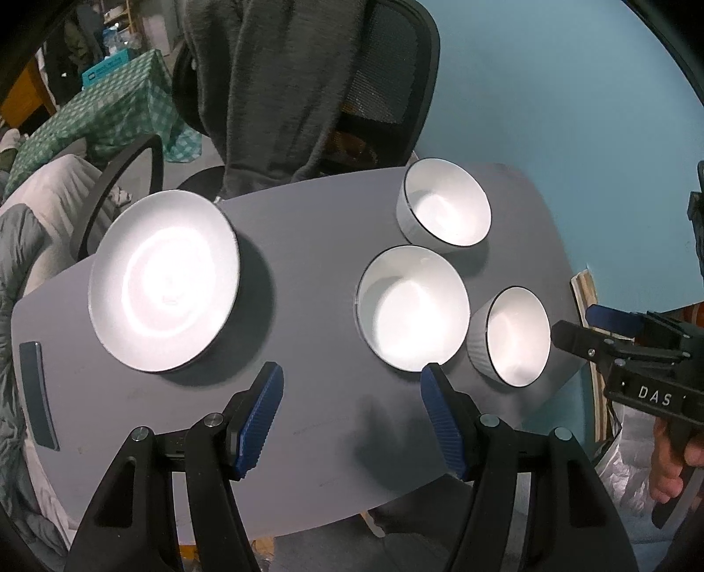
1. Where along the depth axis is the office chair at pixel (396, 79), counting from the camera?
26.2 centimeters
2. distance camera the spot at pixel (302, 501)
20.8 centimeters
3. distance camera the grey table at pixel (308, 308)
24.8 centimeters
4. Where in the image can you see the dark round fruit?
not in the image
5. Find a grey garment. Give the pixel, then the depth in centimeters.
(273, 88), 29.9 centimeters
